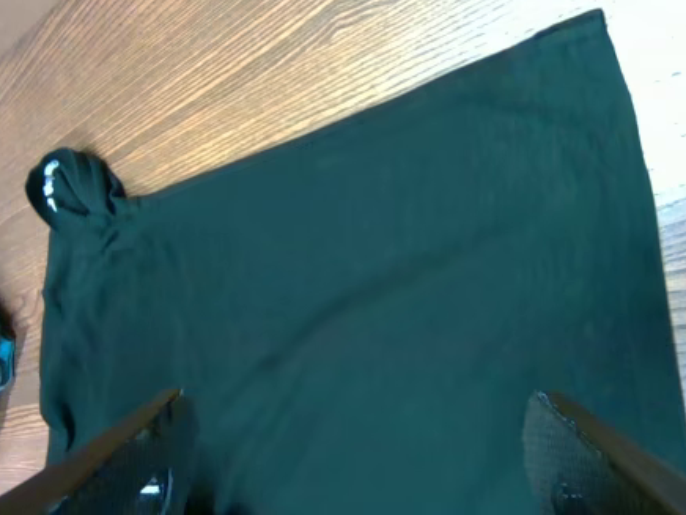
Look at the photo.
**Estimate how much forward motion is left before the fingertips draw even with the fabric seen at [392, 276]. (in centimetres)**
22.6 centimetres

**Measure the sideways offset of the fabric seen at [392, 276] from the jaws. (in centimetres)**
Right by 2.1 centimetres

